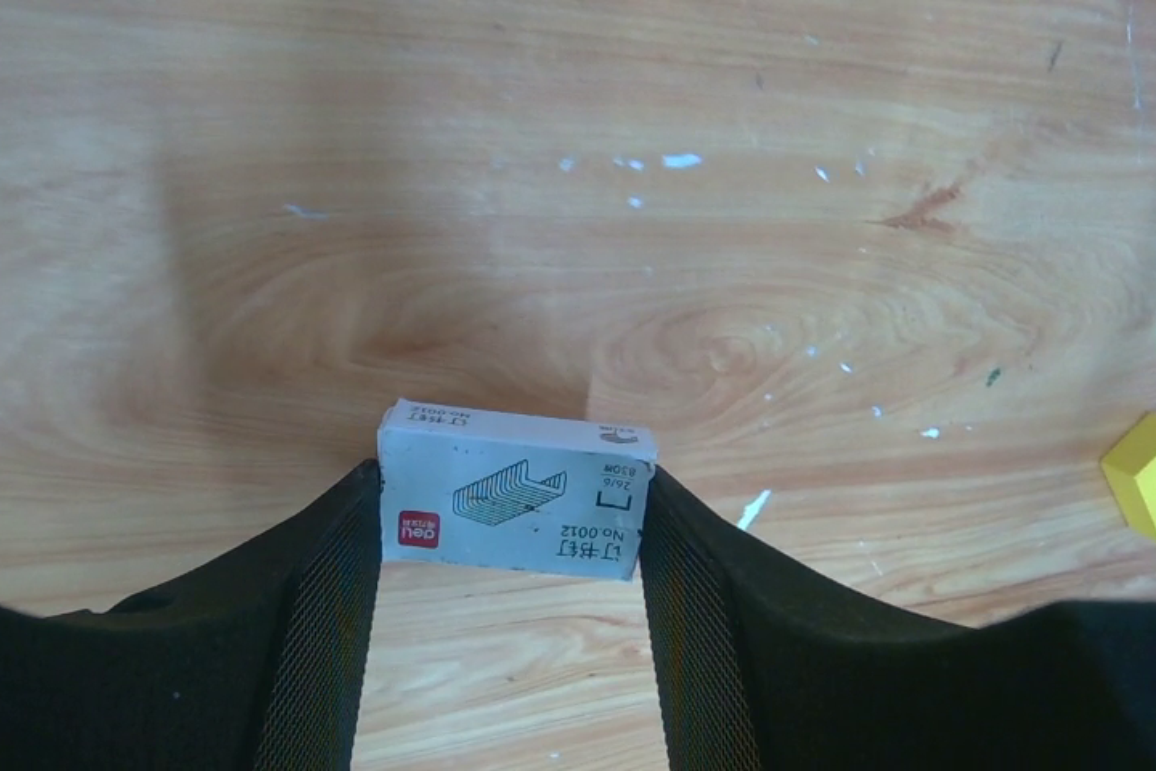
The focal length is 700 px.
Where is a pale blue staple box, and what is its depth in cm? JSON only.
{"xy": [516, 508], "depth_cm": 13.5}
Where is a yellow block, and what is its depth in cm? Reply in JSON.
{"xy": [1147, 474], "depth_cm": 23.5}
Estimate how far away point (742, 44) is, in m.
0.14
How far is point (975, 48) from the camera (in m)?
0.16
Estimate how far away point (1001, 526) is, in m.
0.24
